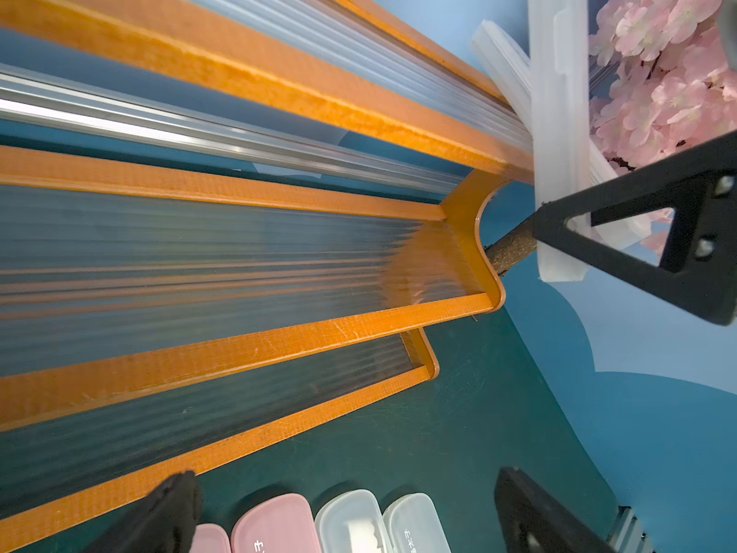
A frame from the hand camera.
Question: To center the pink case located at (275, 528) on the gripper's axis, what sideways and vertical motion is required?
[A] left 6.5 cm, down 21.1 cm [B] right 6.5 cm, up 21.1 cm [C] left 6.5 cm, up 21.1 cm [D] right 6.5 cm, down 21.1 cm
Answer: [A]

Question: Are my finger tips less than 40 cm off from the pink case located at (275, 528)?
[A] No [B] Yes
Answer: [B]

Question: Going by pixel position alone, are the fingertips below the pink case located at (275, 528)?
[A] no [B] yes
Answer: [A]

